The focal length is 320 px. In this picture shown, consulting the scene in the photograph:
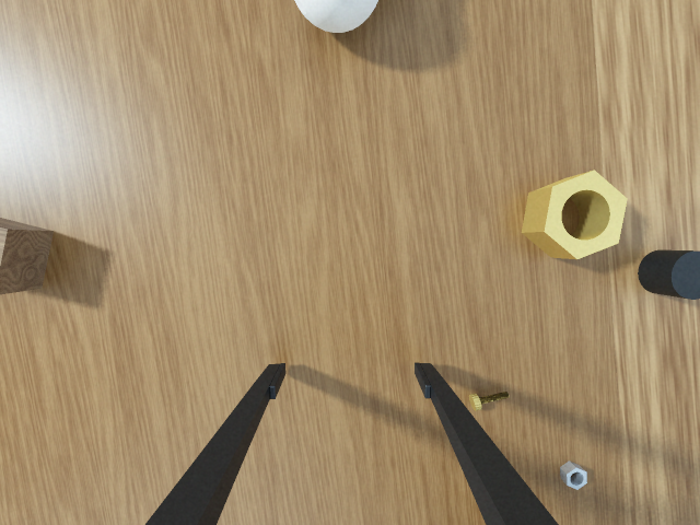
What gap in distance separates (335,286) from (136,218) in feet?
0.307

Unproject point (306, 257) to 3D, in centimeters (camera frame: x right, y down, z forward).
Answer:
(-2.0, -0.2, 14.7)

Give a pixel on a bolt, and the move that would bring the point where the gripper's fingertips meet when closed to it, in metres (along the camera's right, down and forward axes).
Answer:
(486, 399), offset (0.063, 0.016, 0.004)

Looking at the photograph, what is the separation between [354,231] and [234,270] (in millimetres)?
58

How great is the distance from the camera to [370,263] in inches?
5.83

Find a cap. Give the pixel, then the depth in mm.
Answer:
(672, 273), 137 mm

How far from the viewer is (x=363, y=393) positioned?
152 mm

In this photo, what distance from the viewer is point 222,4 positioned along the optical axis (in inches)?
5.47

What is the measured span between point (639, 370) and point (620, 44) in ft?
0.499

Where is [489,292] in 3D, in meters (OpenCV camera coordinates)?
(0.065, 0.014, 0.151)

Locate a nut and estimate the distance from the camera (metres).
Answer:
[592, 211], 0.142 metres

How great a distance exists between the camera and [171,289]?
0.146m

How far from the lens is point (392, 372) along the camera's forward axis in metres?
0.152

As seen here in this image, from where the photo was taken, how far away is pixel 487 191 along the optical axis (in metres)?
0.148

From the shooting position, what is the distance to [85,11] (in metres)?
0.137

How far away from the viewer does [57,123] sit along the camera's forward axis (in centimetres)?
14.0

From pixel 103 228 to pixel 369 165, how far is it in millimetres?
122
